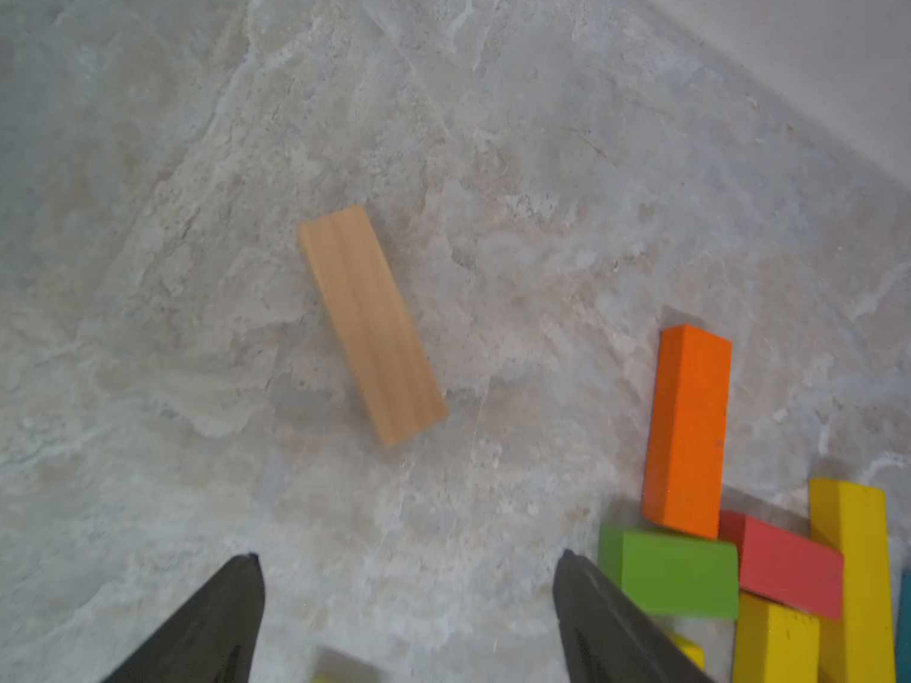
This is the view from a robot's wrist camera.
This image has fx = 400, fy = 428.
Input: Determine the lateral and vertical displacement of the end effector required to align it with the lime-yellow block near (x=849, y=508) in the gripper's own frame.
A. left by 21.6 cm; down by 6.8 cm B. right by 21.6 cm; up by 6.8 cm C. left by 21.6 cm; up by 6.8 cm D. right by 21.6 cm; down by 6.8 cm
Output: D. right by 21.6 cm; down by 6.8 cm
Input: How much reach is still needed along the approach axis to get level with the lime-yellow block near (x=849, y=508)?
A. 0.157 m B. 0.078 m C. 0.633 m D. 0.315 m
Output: B. 0.078 m
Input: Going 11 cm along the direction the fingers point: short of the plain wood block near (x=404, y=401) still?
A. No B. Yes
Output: A. No
